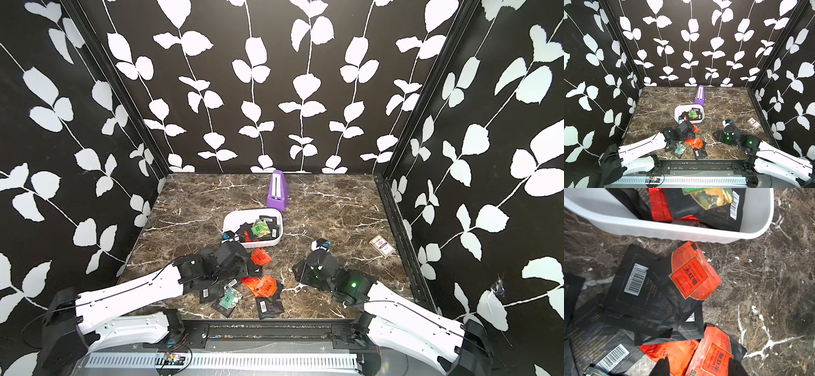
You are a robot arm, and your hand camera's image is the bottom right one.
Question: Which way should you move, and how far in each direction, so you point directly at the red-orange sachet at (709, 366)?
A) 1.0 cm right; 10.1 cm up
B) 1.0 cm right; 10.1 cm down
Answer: B

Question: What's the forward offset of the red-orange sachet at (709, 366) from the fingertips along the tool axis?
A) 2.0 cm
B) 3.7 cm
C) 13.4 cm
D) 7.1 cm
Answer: D

